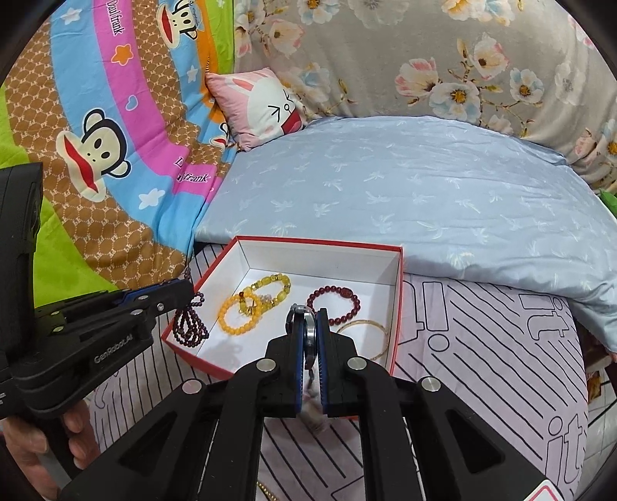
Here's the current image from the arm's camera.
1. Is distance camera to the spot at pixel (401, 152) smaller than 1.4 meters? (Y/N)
Y
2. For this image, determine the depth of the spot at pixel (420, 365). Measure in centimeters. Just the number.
21.5
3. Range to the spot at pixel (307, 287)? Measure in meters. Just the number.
0.325
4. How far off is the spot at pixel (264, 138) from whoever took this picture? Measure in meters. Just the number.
0.785
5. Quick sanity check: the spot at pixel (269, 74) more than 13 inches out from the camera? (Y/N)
Y
